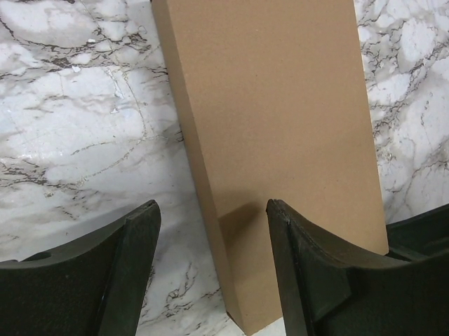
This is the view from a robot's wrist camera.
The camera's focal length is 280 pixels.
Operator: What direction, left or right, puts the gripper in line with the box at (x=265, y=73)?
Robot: Right.
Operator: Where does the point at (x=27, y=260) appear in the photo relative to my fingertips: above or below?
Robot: Below.
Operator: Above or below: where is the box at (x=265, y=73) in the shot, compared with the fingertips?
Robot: Above.
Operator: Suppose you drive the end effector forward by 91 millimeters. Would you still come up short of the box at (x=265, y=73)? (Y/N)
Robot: N.
